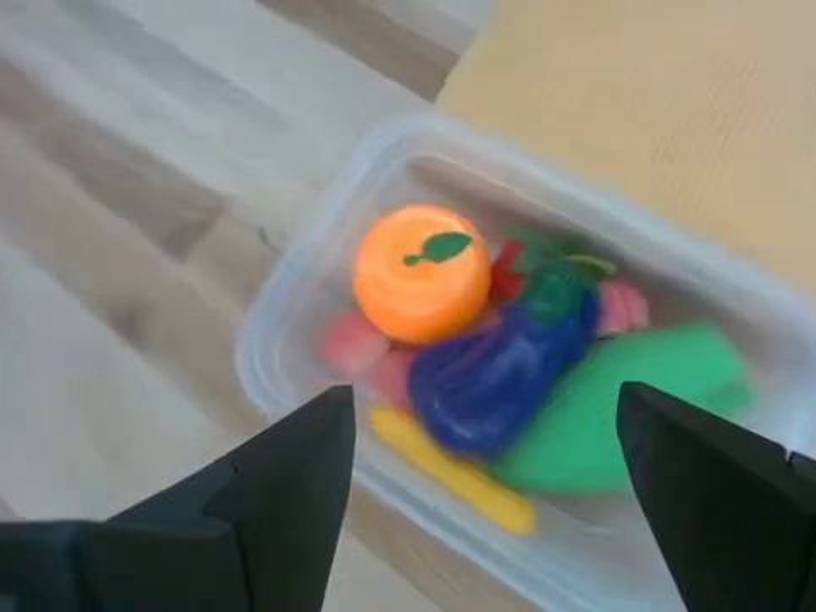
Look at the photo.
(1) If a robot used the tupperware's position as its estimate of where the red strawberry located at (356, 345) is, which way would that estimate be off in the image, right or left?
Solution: right
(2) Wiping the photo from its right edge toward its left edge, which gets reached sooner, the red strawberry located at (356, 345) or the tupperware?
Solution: the tupperware
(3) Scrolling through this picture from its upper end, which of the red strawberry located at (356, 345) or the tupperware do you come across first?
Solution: the red strawberry
